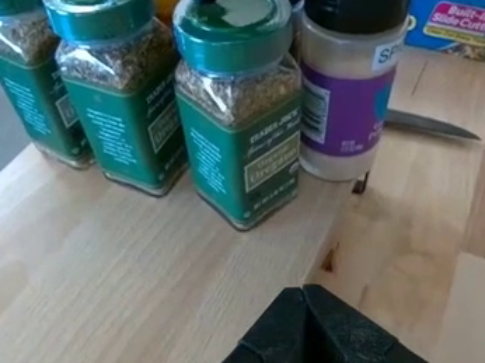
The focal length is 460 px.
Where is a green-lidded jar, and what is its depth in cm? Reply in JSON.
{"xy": [238, 80], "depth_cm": 16.9}
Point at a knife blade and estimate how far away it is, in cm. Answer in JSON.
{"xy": [400, 118], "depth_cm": 34.3}
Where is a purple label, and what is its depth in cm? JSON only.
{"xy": [344, 103], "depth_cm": 21.1}
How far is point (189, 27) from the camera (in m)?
0.161
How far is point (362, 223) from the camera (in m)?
0.293
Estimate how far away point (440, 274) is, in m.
0.268
